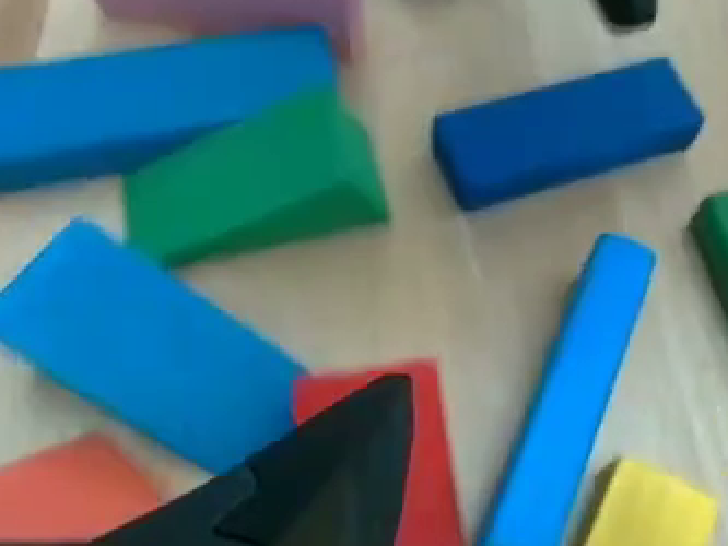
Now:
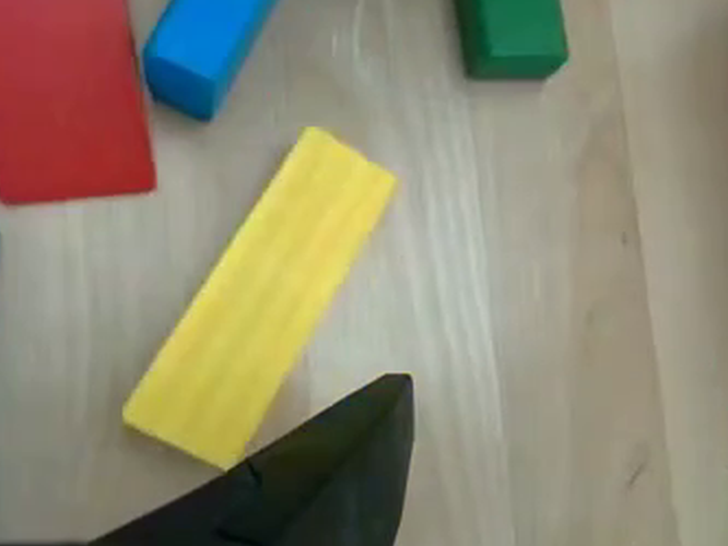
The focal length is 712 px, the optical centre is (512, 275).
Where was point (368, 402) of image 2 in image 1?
on the gripper
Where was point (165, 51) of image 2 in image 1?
out of view
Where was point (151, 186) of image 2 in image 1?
out of view
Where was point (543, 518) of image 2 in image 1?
out of view
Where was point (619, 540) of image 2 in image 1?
out of view
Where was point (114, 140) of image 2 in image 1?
out of view
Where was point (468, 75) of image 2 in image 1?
out of view
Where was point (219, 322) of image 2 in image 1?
out of view
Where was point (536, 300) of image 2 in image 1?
out of view
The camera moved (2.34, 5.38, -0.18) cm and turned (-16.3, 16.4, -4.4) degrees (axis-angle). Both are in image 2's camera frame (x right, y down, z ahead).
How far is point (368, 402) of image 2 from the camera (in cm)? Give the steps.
Same point in image 1: it moves with the camera, so can't triangulate
Estimated depth ≈ 9.3 cm
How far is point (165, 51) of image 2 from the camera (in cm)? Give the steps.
Same point in image 1: out of view, so can't triangulate
Estimated depth ≈ 13.5 cm
